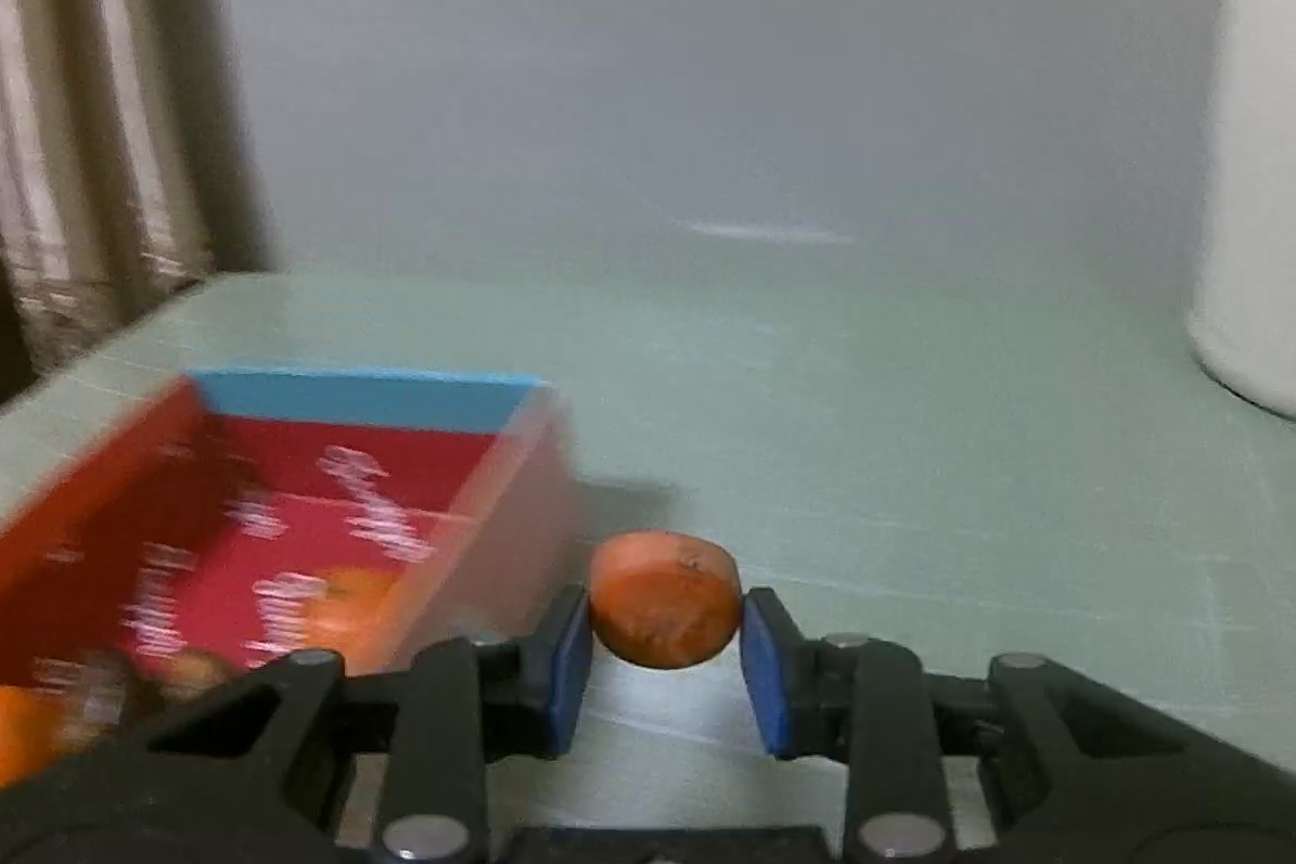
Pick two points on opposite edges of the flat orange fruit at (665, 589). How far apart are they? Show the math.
True size ≈ 2.4 cm
Opposite edges: (665, 530), (665, 670)
Size in pixels = 670 − 530 = 140 px
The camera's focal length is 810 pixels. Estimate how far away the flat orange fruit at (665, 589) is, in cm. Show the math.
Distance from the camera = focal length × true size ÷ size in pixels = 810 × 2.4 ÷ 140 = 13.9 cm
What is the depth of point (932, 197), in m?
0.44
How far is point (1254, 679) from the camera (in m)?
0.18
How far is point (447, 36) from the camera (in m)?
0.51
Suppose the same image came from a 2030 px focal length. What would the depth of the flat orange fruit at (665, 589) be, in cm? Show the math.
Distance from the camera = focal length × true size ÷ size in pixels = 2030 × 2.4 ÷ 140 = 34.8 cm
